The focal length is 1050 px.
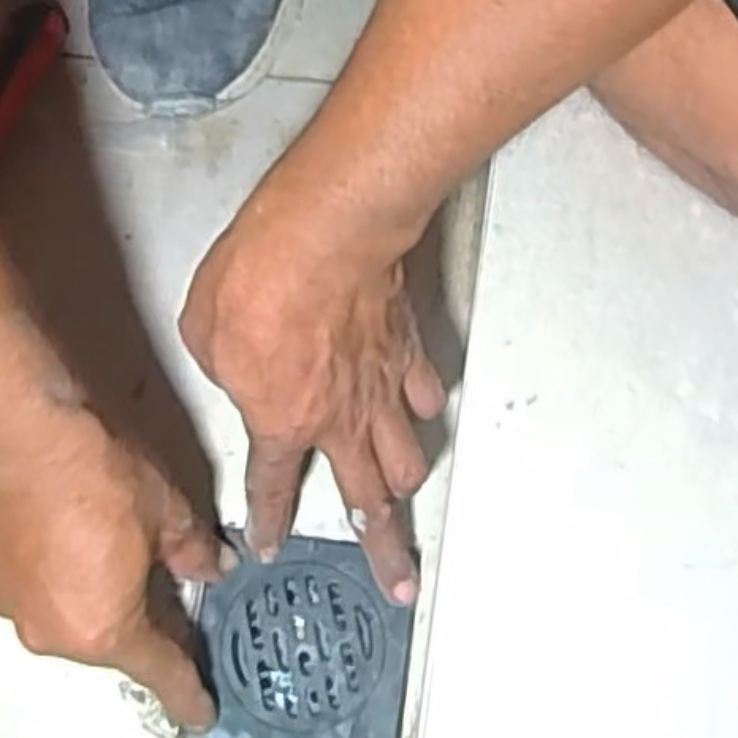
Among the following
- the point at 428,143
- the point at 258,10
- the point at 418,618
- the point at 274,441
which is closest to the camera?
the point at 428,143

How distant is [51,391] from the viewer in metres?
0.380

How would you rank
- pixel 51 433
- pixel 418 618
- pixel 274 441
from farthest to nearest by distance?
pixel 418 618, pixel 274 441, pixel 51 433

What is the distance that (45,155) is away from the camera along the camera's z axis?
0.573 m

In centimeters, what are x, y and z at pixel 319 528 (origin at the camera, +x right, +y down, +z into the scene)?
(-2.4, 7.7, 50.6)

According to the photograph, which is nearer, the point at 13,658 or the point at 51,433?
the point at 51,433

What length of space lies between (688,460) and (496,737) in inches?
4.83

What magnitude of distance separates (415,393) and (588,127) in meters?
0.131

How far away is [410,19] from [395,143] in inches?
1.47

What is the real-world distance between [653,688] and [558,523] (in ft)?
0.219

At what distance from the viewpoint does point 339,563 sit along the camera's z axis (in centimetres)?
50.4

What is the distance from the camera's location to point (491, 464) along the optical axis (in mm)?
390

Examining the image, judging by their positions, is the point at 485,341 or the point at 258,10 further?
the point at 258,10

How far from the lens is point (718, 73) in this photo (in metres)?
0.325

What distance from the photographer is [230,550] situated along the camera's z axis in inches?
19.57

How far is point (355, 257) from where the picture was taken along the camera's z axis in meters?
0.376

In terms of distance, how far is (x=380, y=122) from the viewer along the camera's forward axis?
12.98 inches

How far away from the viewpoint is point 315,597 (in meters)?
0.501

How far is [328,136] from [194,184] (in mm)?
226

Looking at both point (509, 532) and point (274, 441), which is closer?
point (509, 532)

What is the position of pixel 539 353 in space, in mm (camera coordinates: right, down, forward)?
(65, -6, 401)

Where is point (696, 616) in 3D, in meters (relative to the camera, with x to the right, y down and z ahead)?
(0.118, 0.090, 0.381)

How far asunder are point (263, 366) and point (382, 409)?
6.2 centimetres
